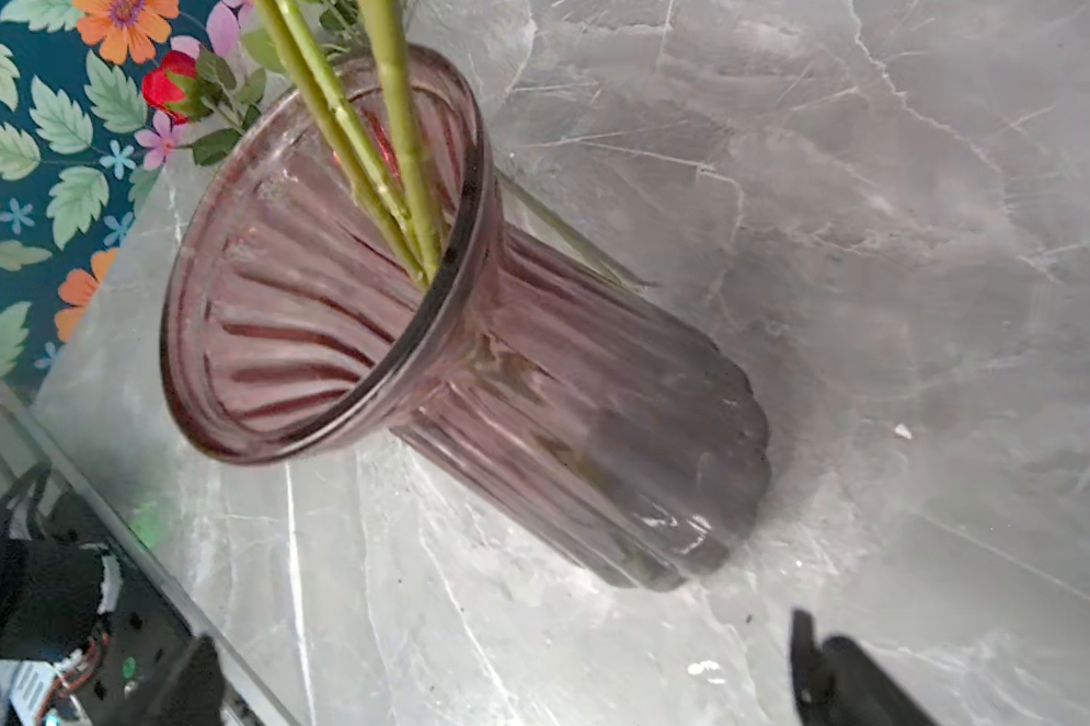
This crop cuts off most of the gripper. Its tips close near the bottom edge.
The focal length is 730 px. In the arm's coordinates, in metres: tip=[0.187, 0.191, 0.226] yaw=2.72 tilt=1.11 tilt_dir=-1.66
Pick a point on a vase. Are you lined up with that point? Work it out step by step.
Vase: at (542, 383)
Spot straight below the gripper: (846, 723)
Offset right in the image ≈ -0.030 m
Offset up in the image ≈ 0.070 m
Image right, in the arm's axes = (cos(yaw), sin(yaw)) = (cos(2.72), sin(2.72)) = (-0.912, 0.409)
Image up, in the arm's axes = (-sin(yaw), cos(yaw)) = (-0.409, -0.912)
Move = offset right × image right + offset up × image up = -0.030 × (-0.912, 0.409) + 0.070 × (-0.409, -0.912) = (-0.001, -0.076) m
New position = tip + move = (0.187, 0.191) + (-0.001, -0.076) = (0.186, 0.115) m
Distance to move = √((-0.001)² + (-0.076)²) = 0.076 m
Lined up (within 0.02 m)? 0.076 ≥ 0.02, so no
